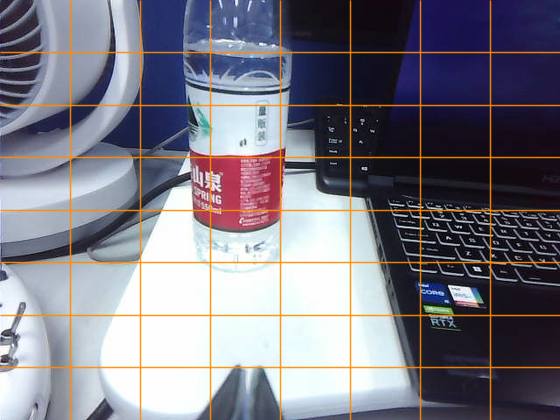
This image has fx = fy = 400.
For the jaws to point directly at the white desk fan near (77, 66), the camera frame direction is up.
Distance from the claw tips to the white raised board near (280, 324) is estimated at 5.8 inches.
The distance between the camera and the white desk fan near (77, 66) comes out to 13.1 inches.
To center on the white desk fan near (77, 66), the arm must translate left.
